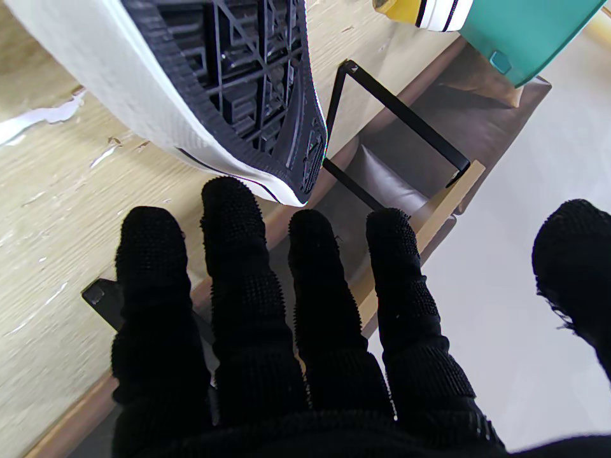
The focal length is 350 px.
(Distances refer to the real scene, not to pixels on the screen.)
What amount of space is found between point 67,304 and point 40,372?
8.8 centimetres

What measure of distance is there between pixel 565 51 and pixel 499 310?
611mm

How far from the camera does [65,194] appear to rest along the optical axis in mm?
175

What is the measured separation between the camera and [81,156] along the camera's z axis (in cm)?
16.6

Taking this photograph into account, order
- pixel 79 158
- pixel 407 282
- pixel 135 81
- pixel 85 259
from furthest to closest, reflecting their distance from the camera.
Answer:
pixel 85 259, pixel 79 158, pixel 407 282, pixel 135 81

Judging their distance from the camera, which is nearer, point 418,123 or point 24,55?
point 24,55

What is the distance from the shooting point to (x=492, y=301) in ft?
1.60

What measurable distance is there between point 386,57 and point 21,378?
1.514ft

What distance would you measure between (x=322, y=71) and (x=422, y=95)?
39.8 centimetres

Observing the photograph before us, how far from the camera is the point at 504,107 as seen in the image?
2.051ft

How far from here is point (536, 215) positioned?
54.1cm

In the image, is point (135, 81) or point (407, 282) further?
point (407, 282)

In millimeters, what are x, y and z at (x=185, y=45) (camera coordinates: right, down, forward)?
(-27, -42, 81)

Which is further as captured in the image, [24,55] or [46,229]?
[46,229]

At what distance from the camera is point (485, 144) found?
1.941 feet

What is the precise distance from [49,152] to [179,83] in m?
0.10

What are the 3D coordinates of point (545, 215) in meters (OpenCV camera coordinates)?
(0.395, -0.021, 0.541)

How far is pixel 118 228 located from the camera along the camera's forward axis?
0.23 metres

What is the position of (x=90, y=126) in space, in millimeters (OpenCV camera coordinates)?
(-93, -45, 158)

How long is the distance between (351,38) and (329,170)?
8.29 inches

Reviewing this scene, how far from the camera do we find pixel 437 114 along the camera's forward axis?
611mm

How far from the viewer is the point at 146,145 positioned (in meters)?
0.20

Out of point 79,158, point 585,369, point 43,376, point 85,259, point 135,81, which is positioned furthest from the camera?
point 585,369
